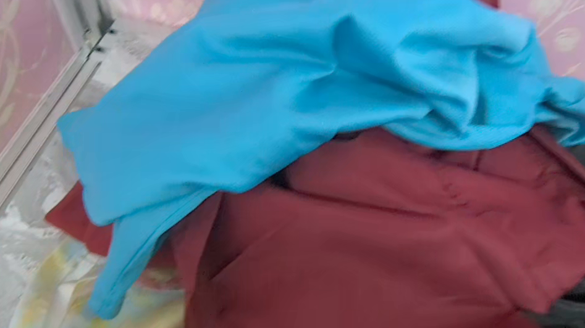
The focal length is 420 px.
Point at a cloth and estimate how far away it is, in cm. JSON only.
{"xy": [320, 47], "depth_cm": 21.5}
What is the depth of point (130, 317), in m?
0.25
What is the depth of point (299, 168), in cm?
22.0
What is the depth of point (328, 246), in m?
0.20
